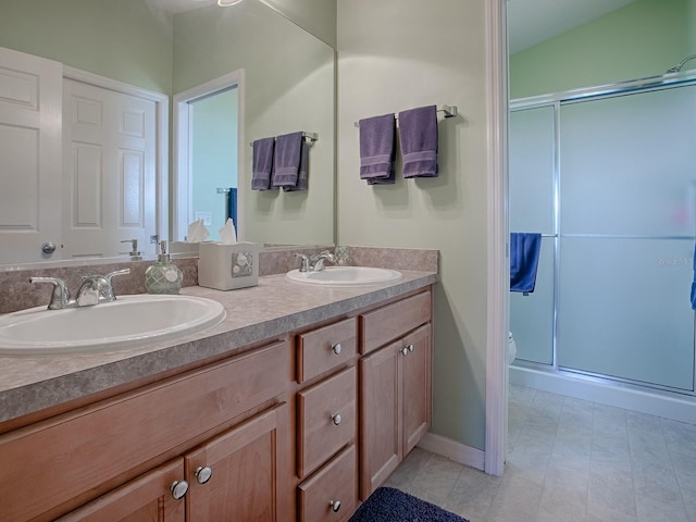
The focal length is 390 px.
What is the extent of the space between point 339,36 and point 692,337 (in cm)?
274

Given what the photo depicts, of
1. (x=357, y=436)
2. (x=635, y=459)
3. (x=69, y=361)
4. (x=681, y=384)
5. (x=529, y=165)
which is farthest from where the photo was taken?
(x=529, y=165)

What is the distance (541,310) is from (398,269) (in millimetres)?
1553

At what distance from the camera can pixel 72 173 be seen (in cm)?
109

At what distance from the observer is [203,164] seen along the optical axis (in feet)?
4.93

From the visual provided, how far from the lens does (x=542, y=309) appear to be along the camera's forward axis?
285cm

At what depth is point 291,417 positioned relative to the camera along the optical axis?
1.00m

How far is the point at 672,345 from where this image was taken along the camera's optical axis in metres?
2.41

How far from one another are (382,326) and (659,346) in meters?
2.17

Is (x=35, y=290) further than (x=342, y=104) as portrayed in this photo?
No

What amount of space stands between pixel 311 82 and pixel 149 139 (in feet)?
3.46

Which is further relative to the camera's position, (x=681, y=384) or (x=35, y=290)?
(x=681, y=384)

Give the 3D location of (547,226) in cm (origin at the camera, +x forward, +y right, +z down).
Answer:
(280, 145, -25)

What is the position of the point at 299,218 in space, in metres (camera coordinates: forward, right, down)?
(2.02, -0.25, -0.22)

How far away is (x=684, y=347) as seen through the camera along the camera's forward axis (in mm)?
2367

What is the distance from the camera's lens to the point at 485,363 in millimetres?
1697

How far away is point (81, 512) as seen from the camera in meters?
0.59

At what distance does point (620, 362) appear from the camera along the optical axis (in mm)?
2588

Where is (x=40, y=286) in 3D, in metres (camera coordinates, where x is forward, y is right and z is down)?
(1.03, -0.82, 0.07)

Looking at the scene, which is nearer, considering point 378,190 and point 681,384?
point 378,190

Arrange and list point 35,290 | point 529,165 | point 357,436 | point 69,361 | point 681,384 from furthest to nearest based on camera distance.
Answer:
point 529,165 → point 681,384 → point 357,436 → point 35,290 → point 69,361

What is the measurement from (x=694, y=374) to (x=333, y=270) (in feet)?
7.43

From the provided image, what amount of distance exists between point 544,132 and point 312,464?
2713 millimetres
